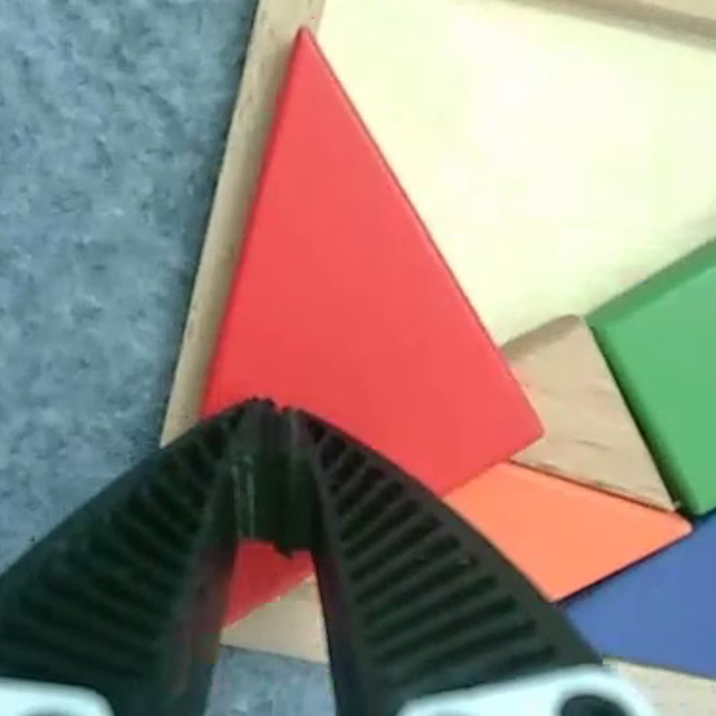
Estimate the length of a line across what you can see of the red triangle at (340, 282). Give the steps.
True span ≈ 3.7 cm
Edges: (216, 356), (426, 232)
Apparent span = √((426 - 216)² + (356 - 232)²) = 244 px
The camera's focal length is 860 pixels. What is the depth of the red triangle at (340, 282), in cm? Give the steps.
Depth = focal length · true span / apparent span = 860 · 3.7 / 244 = 13.0 cm
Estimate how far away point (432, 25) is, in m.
0.14
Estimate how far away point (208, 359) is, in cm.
13.6
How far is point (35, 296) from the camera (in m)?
0.14
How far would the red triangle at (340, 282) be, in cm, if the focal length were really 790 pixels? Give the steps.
Depth = focal length · true span / apparent span = 790 · 3.7 / 244 = 12.0 cm
